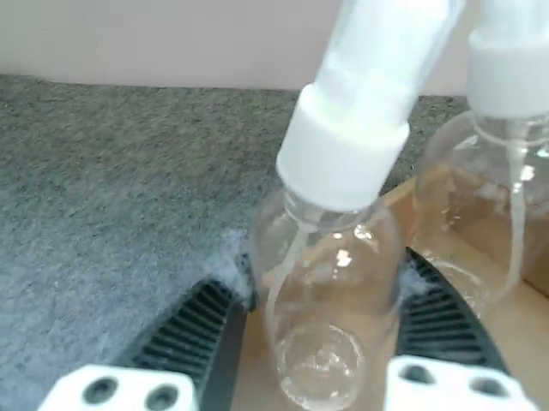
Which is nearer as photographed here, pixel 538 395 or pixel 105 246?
pixel 538 395

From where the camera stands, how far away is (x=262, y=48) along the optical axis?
0.296 meters

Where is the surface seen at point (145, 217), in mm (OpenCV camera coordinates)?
(-73, 7, 220)

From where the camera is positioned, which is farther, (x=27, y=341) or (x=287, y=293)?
(x=27, y=341)

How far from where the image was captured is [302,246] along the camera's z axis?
0.317 feet

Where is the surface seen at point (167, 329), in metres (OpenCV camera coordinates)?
(-0.025, 0.030, 0.093)

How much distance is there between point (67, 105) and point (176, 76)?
0.088 m

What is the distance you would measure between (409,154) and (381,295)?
137 mm

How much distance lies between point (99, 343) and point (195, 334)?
10.6 centimetres

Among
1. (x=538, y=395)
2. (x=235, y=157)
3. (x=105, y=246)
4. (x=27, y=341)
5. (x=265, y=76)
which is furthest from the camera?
(x=265, y=76)

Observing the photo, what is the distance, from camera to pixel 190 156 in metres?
0.247

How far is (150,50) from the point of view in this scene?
321mm

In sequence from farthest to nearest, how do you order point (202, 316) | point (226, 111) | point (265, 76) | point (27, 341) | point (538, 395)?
point (265, 76) > point (226, 111) > point (27, 341) > point (538, 395) > point (202, 316)

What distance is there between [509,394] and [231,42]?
0.949 feet

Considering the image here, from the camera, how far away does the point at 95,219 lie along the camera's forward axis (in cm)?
22.4

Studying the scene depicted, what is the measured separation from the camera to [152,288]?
19.0cm

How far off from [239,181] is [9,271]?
134 mm

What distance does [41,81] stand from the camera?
33.6 cm

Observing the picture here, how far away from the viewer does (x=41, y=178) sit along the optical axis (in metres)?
0.254

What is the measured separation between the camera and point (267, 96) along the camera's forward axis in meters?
0.273

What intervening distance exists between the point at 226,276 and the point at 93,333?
104mm

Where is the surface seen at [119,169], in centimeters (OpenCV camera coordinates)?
(-9.9, -2.3, 24.9)

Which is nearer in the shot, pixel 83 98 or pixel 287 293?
pixel 287 293
